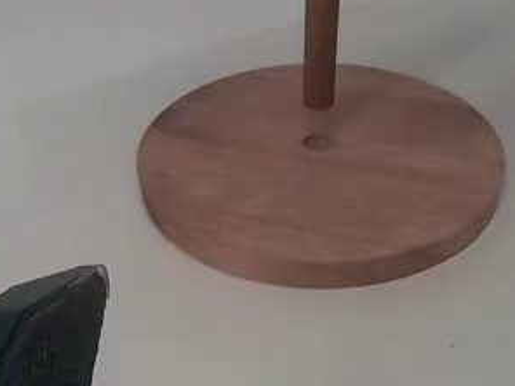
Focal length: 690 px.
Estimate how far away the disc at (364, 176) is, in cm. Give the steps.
Physical span ≈ 12.7 cm
Endpoints: (140, 176), (501, 176)
Span in the image = 501 - 140 = 361 px
Distance = focal length · physical span / span in the image = 690 · 12.7 / 361 = 24.3 cm
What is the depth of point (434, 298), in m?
0.207
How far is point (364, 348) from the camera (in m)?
0.191
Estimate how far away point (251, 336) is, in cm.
19.6
